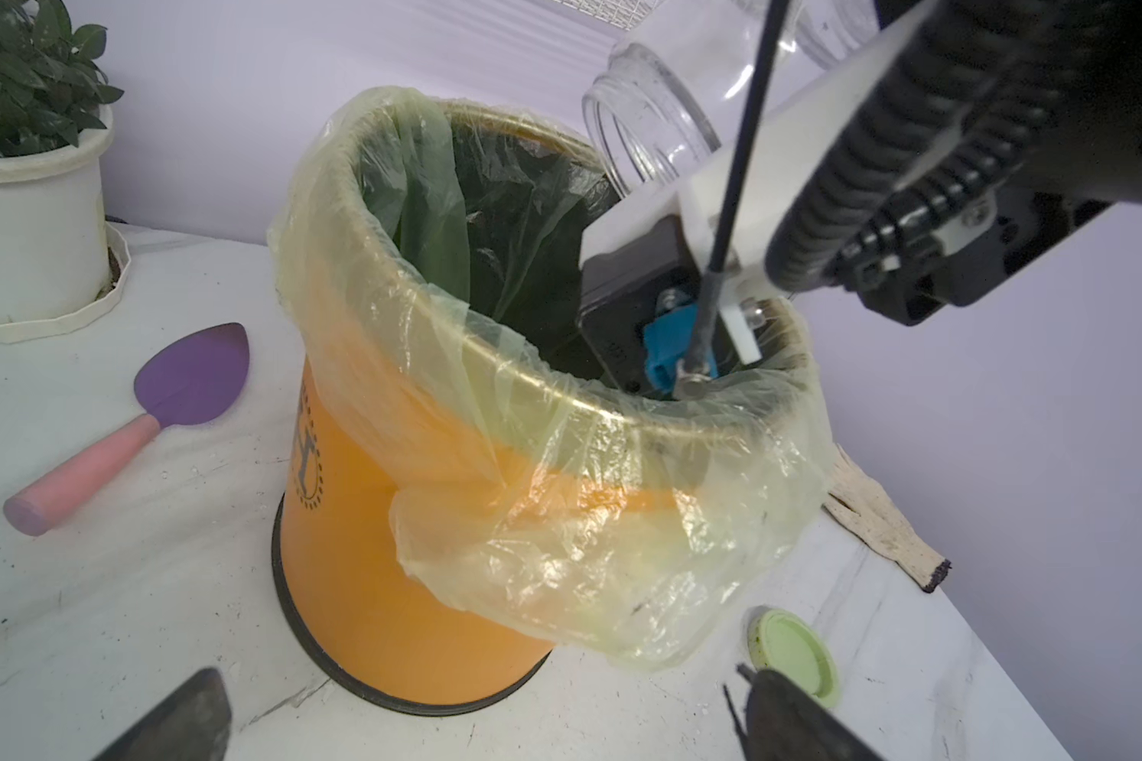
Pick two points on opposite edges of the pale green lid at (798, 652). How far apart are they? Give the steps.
Physical size ≈ 8.7 cm
Opposite edges: (745, 627), (837, 672)
Apparent size = sqrt((837 - 745)^2 + (672 - 627)^2) = 102 px
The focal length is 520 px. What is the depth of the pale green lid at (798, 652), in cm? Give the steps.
Distance = focal length * physical size / apparent size = 520 * 8.7 / 102 = 44.4 cm
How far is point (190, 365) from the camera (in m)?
0.418
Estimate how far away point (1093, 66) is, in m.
0.085
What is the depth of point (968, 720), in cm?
49.7
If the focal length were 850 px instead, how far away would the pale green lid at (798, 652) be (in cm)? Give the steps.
Distance = focal length * physical size / apparent size = 850 * 8.7 / 102 = 72.5 cm
